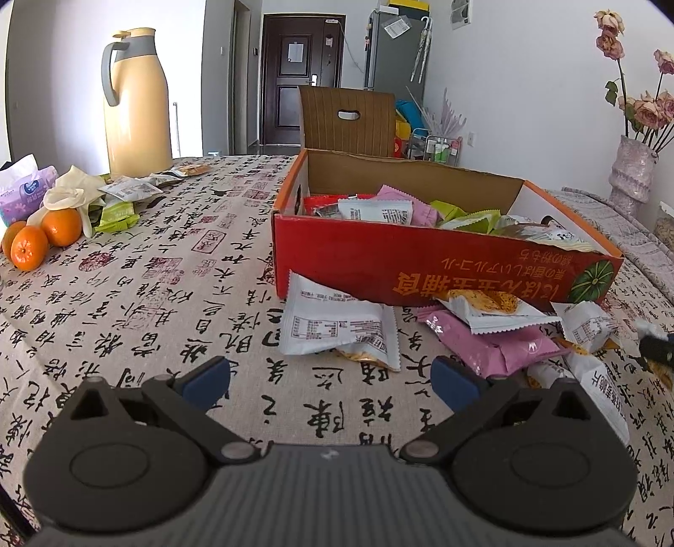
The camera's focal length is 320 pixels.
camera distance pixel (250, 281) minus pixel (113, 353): 3.2 in.
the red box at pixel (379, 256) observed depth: 8.2 in.
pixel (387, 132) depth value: 44.6 in.
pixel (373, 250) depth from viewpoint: 8.1 in.
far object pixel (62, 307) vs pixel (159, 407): Pixel (62, 307).
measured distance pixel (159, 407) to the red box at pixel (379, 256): 6.5 in.
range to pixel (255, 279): 10.1 in.
